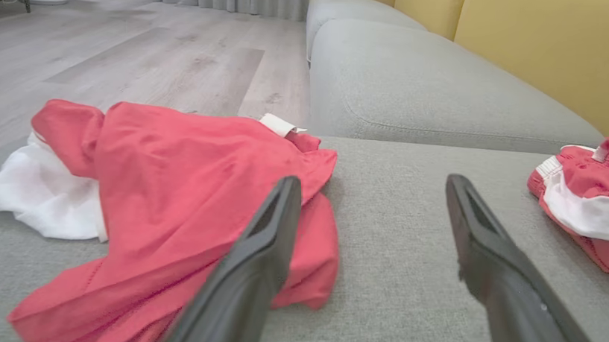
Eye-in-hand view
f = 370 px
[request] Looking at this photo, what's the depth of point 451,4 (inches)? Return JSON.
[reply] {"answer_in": 60.0}
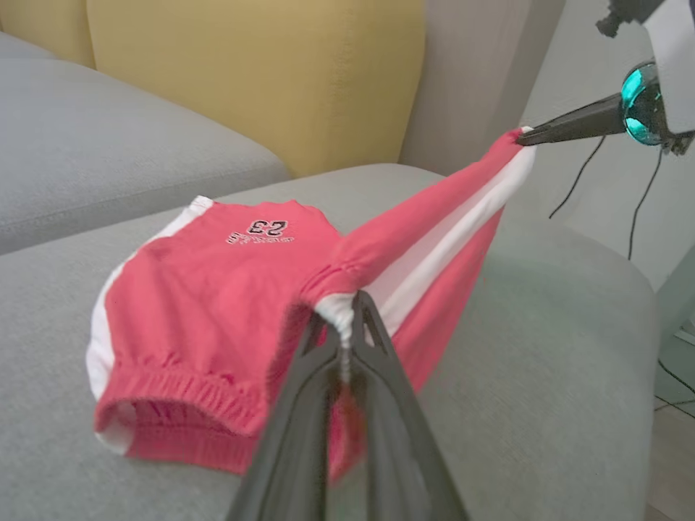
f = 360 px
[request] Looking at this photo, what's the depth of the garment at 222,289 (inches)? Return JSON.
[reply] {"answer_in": 9.7}
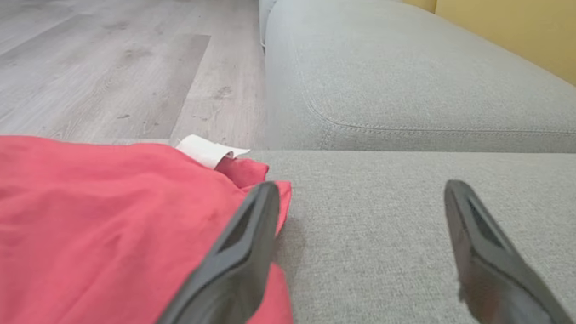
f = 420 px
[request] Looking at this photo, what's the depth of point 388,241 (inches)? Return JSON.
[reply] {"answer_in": 9.6}
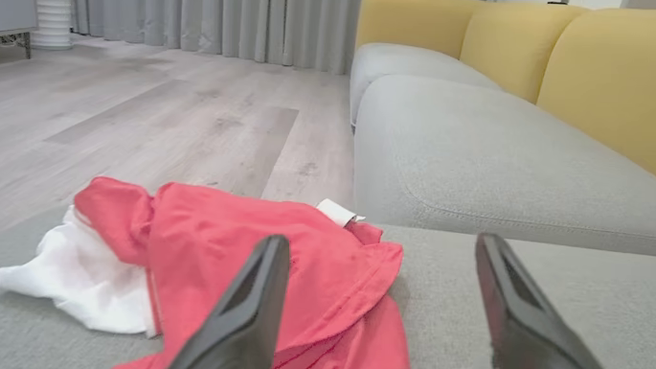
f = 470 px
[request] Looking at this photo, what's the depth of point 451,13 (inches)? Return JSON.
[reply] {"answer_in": 105.5}
